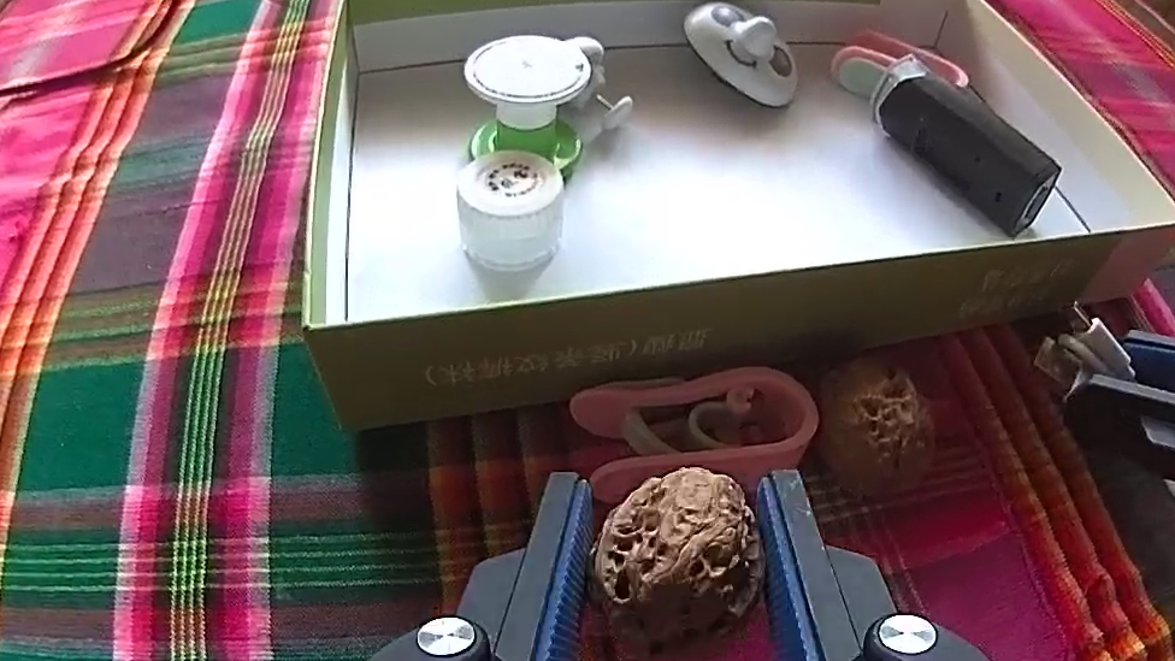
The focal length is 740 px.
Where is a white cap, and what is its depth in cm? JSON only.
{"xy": [506, 195], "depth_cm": 17.5}
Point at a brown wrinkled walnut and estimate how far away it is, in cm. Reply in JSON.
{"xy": [680, 559], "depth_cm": 9.9}
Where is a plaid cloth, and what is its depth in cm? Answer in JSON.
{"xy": [58, 483], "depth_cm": 12.9}
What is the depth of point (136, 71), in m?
0.230
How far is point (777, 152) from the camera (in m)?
0.232
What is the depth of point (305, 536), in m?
0.135
